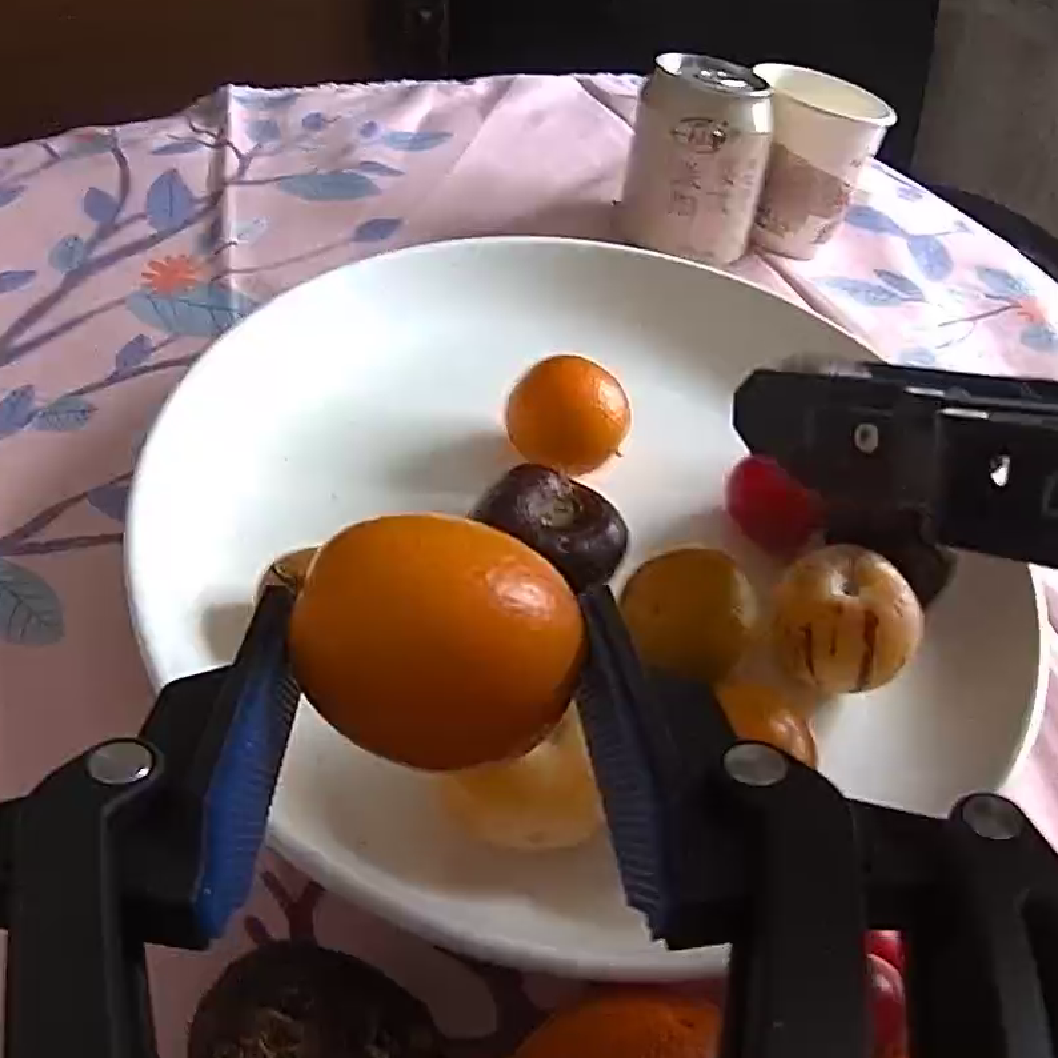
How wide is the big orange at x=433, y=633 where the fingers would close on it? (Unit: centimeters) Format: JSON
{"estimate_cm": 4}
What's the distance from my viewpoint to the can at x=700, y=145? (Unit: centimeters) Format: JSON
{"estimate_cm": 33}
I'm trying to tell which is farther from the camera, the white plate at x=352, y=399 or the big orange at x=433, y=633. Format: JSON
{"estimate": "white plate"}
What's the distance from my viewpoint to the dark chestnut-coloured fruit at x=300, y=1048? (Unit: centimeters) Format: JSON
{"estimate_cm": 11}
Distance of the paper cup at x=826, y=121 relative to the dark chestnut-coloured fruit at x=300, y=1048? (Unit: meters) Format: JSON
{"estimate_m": 0.38}
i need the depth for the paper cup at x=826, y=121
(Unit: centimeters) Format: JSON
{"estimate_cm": 33}
